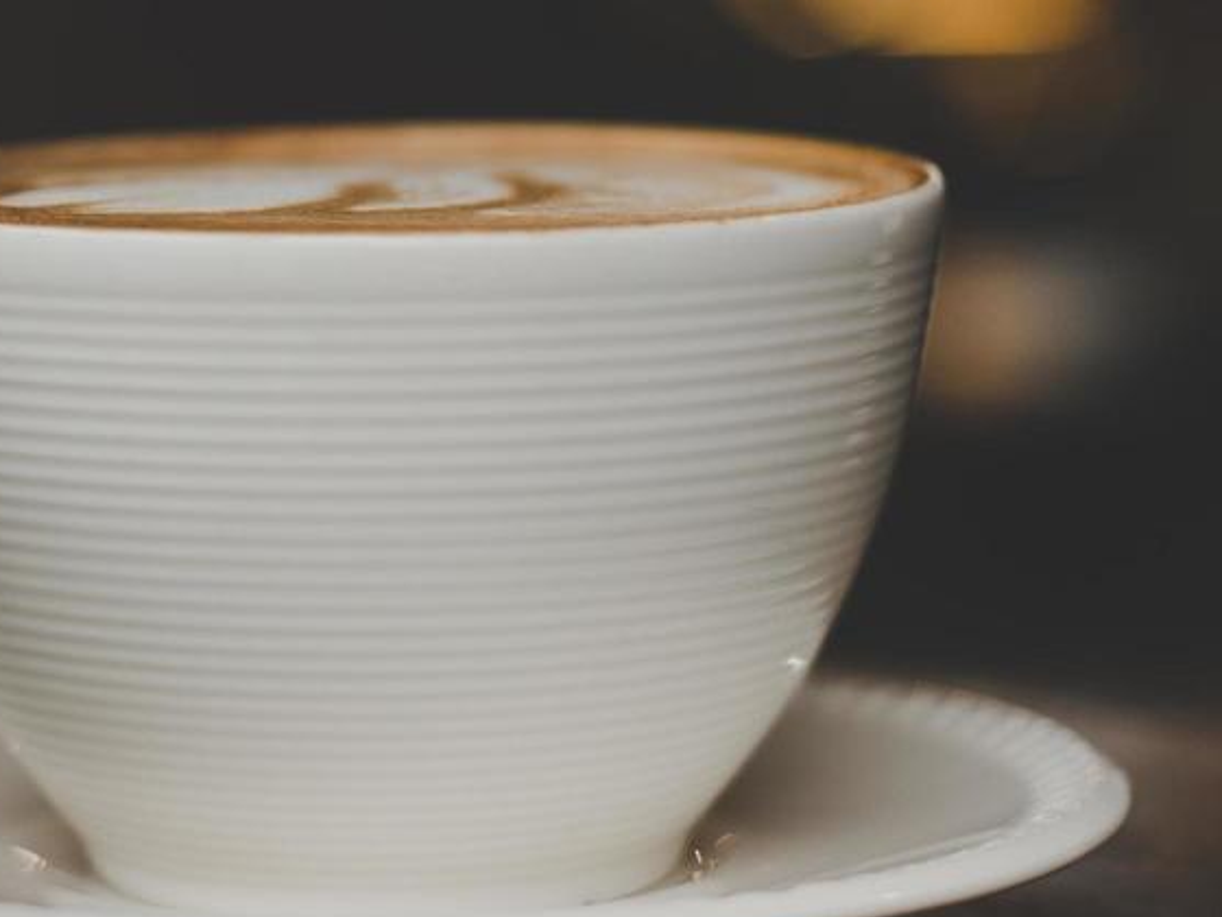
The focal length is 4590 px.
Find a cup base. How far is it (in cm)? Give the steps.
Location: (393, 894)
Opposite edges: (105, 883), (688, 870)
Size in pixels = √((688 - 105)² + (883 - 870)²) = 583 px
Physical size ≈ 5.6 cm
Depth = focal length · physical size / size in pixels = 4590 · 5.6 / 583 = 44.1 cm
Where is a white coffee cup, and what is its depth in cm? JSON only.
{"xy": [350, 487], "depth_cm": 41.1}
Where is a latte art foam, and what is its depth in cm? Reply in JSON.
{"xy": [398, 182], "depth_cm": 49.3}
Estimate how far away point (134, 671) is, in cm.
42.6
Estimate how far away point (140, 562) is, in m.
0.419
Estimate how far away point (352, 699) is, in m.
0.420
